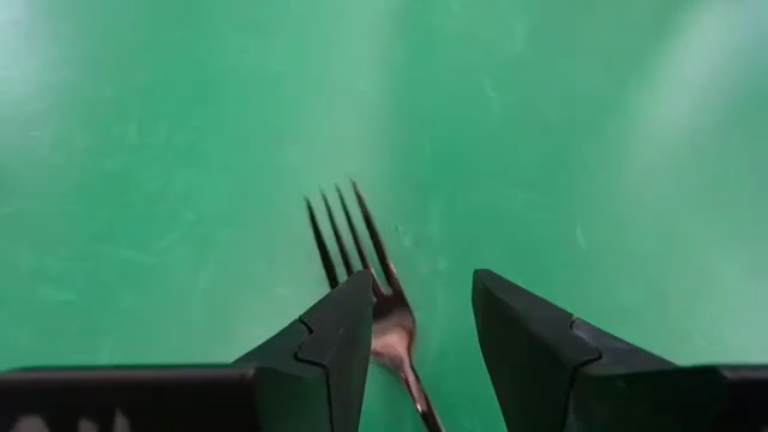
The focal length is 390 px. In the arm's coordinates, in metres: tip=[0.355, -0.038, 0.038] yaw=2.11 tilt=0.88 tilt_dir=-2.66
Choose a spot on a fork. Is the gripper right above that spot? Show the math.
Fork: pixel (383, 299)
Going straight down, the gripper lands at: (407, 326)
Gap right in the image ≈ -0.009 m
Gap up in the image ≈ 0.010 m
Image right, in the arm's axes = (cos(yaw), sin(yaw)) = (cos(2.11), sin(2.11)) = (-0.513, 0.858)
Image up, in the arm's axes = (-sin(yaw), cos(yaw)) = (-0.858, -0.513)
Move = gap right * image right + gap up * image up = -0.009 * (-0.513, 0.858) + 0.010 * (-0.858, -0.513) = (-0.004, -0.013) m
New position = tip + move = (0.355, -0.038) + (-0.004, -0.013) = (0.351, -0.051) m
Distance to move = sqrt((-0.004)^2 + (-0.013)^2) = 0.014 m
Lined up (within 0.02 m)? 0.014 < 0.02, so yes
